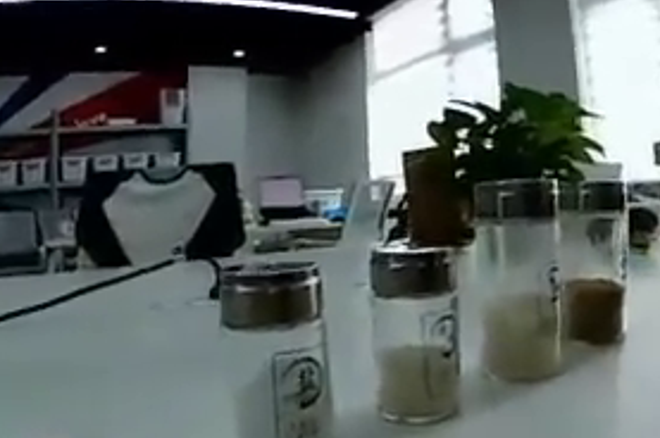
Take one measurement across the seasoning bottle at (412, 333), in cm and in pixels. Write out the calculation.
Real size ≈ 4.0 cm
Edges: (375, 336), (456, 331)
Size in the image = √((456 - 375)² + (336 - 331)²) = 81 px
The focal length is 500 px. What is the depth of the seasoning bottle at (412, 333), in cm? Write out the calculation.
Distance = focal length × real size / size in the image = 500 × 4.0 / 81 = 24.7 cm
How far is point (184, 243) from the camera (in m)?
1.203
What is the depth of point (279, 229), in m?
3.091
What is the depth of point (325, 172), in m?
5.307
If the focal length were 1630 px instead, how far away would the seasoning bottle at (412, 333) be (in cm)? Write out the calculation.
Distance = focal length × real size / size in the image = 1630 × 4.0 / 81 = 80.5 cm
